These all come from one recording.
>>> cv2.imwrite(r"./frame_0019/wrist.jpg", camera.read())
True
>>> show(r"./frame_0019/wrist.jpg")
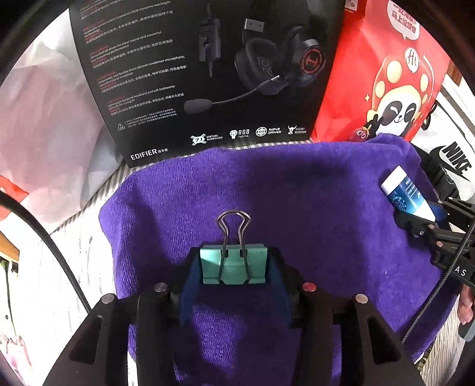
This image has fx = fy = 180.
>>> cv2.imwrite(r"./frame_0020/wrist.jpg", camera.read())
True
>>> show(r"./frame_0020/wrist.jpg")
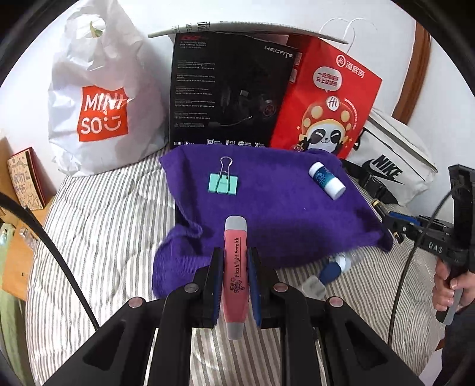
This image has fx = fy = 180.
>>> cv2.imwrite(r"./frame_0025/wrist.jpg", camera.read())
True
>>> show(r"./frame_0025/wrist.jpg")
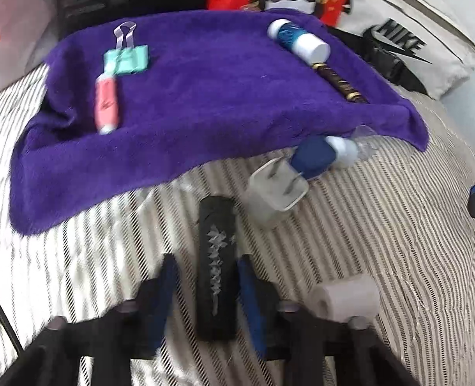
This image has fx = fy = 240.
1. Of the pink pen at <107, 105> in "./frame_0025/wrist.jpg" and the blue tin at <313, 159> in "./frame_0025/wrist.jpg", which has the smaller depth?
the blue tin
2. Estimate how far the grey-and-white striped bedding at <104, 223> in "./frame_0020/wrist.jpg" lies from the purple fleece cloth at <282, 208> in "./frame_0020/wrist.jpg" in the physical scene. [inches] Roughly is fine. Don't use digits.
ten inches
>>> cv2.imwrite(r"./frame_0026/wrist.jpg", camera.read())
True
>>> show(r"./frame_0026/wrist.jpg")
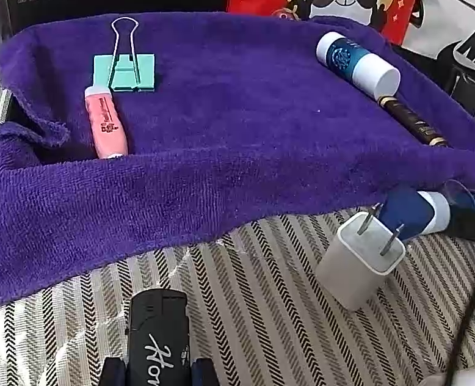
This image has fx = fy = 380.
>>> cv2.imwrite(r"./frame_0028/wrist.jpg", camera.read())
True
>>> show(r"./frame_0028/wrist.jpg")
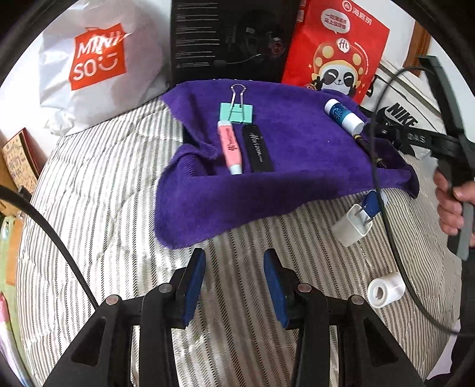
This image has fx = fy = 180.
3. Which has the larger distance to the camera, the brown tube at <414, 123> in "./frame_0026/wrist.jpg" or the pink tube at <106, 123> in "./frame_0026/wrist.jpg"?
the brown tube
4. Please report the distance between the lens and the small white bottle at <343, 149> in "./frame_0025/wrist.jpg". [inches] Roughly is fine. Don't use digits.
six inches
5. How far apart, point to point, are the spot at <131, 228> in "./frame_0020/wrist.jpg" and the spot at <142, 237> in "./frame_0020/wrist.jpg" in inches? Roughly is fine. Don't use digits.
one inch
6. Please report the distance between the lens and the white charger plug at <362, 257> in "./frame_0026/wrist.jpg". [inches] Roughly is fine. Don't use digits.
five inches
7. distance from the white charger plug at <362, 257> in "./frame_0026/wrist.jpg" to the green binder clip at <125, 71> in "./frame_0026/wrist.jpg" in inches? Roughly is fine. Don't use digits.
seven inches
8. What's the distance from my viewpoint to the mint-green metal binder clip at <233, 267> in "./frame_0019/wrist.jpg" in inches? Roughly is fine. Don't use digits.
four inches
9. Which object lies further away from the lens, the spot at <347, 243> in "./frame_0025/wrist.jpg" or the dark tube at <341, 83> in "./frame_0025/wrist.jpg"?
the dark tube at <341, 83> in "./frame_0025/wrist.jpg"
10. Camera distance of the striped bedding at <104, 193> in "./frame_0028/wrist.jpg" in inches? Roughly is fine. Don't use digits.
six inches
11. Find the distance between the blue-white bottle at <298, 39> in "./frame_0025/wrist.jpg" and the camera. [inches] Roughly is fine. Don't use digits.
nine inches
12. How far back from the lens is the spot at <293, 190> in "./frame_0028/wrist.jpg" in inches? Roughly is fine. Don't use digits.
six inches
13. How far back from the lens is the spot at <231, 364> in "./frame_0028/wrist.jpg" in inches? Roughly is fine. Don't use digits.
four inches
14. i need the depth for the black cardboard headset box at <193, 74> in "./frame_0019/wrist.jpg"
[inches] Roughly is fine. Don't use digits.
four inches
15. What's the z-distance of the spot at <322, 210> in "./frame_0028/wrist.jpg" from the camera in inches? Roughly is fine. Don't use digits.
seven inches
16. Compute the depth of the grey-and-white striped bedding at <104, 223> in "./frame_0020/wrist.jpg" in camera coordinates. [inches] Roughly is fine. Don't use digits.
eight inches
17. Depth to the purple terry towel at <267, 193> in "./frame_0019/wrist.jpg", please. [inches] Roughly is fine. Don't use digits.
six inches
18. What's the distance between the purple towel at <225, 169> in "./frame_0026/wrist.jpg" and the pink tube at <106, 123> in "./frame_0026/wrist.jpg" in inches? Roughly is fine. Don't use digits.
three inches
